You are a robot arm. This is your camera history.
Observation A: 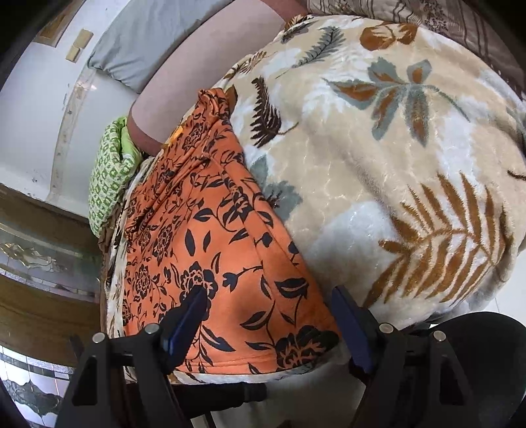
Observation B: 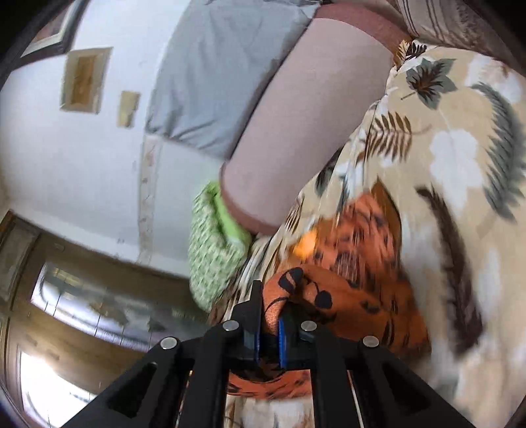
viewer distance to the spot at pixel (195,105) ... 525 millimetres
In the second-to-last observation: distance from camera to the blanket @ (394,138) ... 129 millimetres
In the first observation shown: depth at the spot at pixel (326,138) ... 163 millimetres
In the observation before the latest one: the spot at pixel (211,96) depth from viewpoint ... 333 millimetres
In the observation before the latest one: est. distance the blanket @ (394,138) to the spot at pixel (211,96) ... 358 millimetres
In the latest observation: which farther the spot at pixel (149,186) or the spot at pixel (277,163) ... the spot at pixel (149,186)
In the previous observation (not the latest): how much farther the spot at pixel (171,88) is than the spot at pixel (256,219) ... 306 millimetres
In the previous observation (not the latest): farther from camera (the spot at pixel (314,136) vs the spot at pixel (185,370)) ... the spot at pixel (185,370)
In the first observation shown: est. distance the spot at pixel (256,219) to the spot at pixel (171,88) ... 640 millimetres
